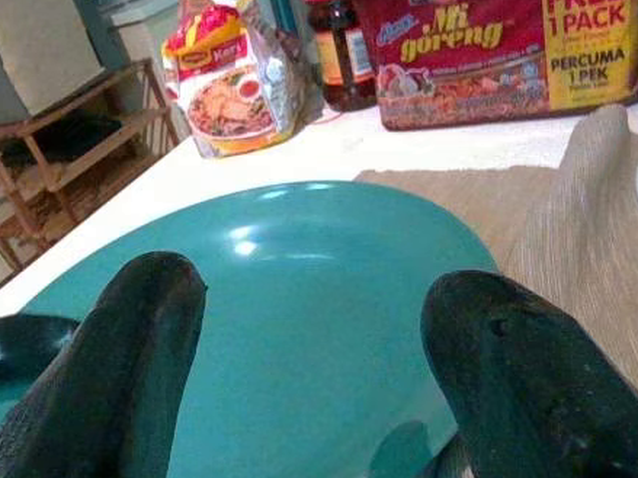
* **depth reading for the spot at pixel [398, 114]:** 0.443 m
* **depth reading for the spot at pixel [436, 363]:** 0.099 m
* **depth reading for the spot at pixel [170, 189]:** 0.476 m
* **depth reading for the spot at pixel [401, 292]:** 0.259 m
